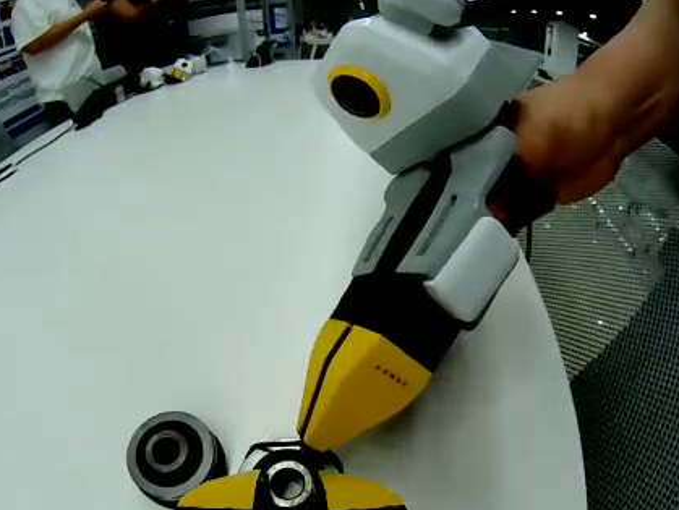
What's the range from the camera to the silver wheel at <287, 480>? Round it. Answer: ~12cm.
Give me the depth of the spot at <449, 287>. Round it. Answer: ~10cm.
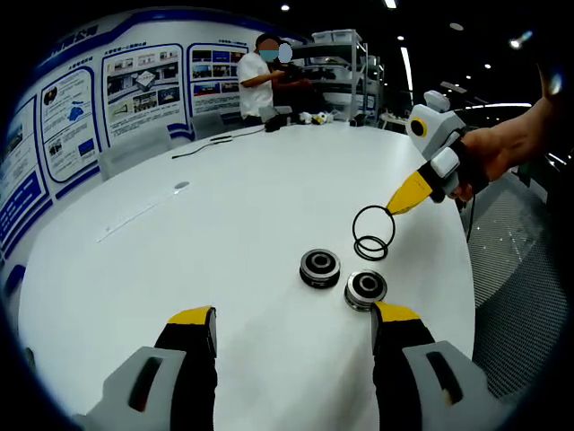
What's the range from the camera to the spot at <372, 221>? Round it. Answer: ~28cm.
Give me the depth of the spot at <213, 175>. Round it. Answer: ~45cm.
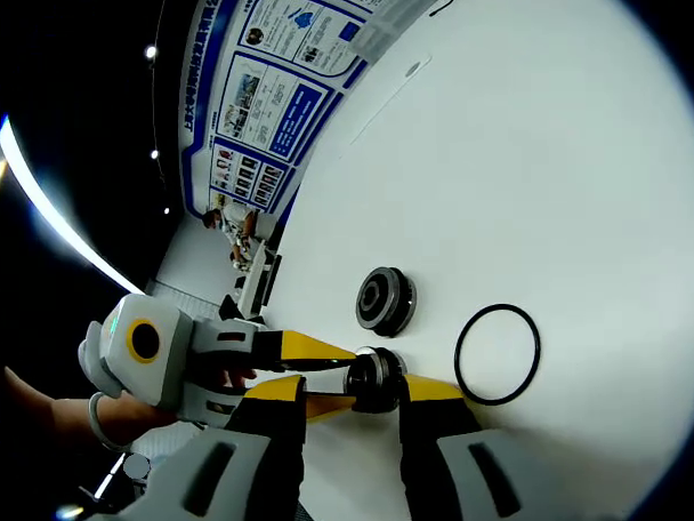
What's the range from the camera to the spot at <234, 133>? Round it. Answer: ~235cm.
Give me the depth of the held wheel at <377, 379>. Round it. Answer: ~12cm.
